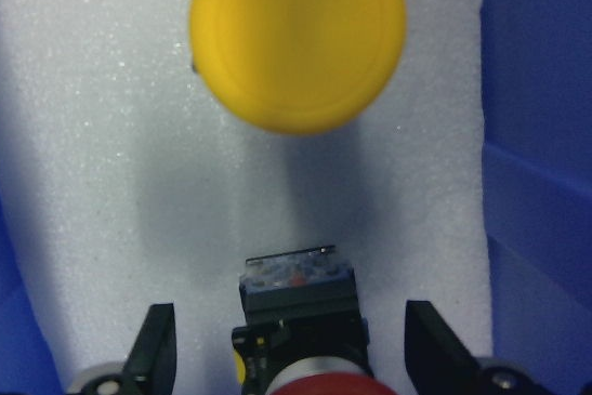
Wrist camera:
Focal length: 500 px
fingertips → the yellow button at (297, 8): 11.1 cm
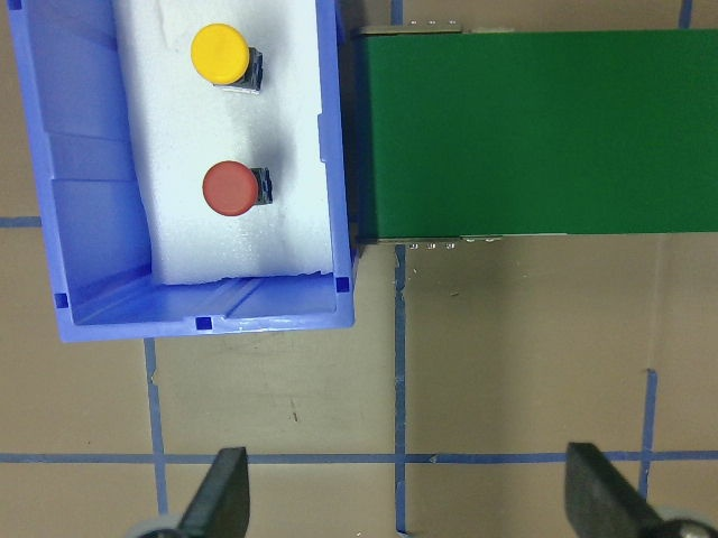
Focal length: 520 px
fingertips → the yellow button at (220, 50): 29.8 cm
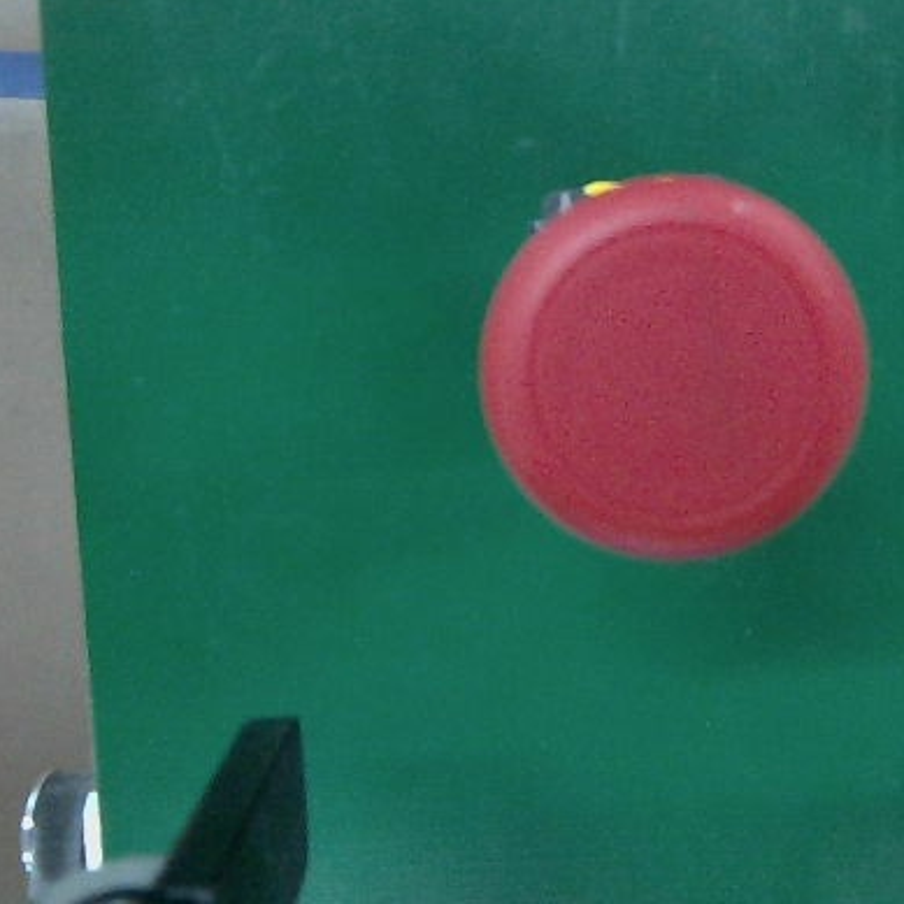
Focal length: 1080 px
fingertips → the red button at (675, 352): 5.8 cm
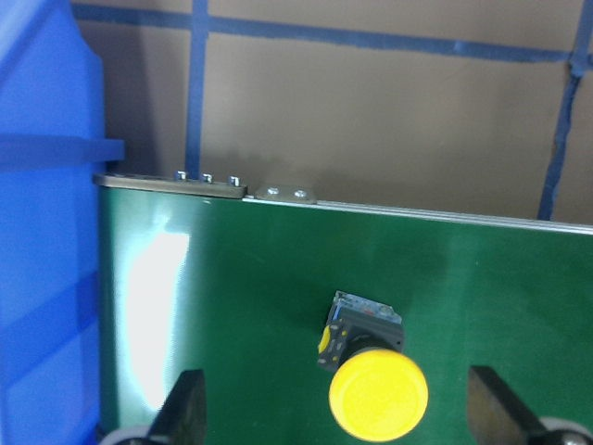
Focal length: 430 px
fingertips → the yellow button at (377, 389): 2.5 cm
